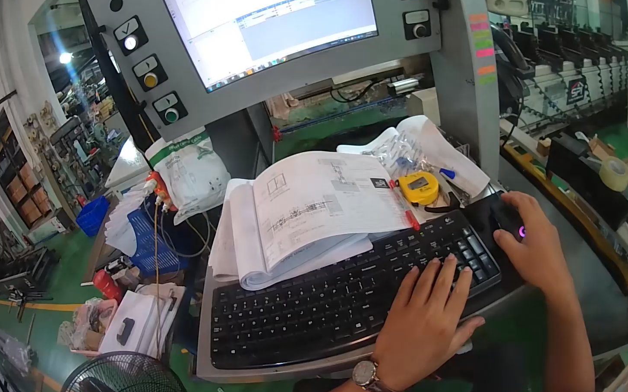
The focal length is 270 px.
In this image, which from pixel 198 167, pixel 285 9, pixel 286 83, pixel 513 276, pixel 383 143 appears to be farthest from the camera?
pixel 198 167

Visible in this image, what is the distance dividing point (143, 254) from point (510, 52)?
54.31 inches

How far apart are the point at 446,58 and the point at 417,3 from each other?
145 millimetres

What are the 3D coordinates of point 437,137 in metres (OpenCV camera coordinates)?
(0.254, -0.118, 0.499)

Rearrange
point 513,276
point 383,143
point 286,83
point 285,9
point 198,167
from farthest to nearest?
point 198,167, point 383,143, point 286,83, point 285,9, point 513,276

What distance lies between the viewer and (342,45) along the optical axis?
0.432 metres

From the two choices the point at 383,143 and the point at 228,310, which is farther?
the point at 383,143

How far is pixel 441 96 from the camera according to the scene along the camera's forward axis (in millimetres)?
574

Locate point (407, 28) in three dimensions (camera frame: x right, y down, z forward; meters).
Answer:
(0.177, -0.319, 0.411)

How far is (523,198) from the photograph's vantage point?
30.2 centimetres

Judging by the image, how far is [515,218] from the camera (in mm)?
323

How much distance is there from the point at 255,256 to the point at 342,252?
13.1 centimetres

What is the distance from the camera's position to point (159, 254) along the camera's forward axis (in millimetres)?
929

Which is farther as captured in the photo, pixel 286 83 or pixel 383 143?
pixel 383 143

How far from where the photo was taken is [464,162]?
17.35 inches

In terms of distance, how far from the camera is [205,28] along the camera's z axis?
1.668 ft

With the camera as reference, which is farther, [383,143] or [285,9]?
[383,143]

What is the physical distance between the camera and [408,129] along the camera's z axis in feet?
1.957

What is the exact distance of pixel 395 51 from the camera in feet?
1.458

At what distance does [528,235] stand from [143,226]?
110.3 centimetres

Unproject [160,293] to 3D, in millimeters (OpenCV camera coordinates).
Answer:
(-567, 368, 820)

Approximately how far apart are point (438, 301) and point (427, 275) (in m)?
0.040

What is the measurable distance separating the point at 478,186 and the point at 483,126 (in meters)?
0.132
